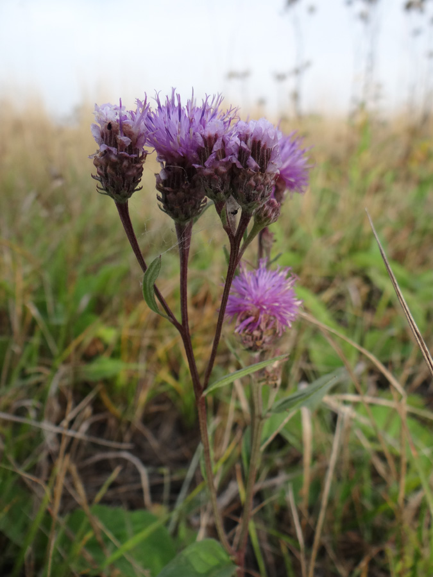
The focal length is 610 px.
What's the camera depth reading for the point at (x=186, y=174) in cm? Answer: 12.9 centimetres
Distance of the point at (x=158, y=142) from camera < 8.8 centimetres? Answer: no
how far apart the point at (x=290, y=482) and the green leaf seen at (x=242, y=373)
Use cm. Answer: 9.3 centimetres
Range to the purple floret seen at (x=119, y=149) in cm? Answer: 12.4 centimetres
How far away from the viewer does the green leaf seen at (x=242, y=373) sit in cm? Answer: 13.0 centimetres
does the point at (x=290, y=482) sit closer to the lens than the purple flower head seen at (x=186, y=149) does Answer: no
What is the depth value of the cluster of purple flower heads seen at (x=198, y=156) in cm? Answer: 12.5 centimetres
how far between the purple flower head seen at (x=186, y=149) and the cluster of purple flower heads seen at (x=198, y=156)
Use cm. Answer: 0.3 centimetres
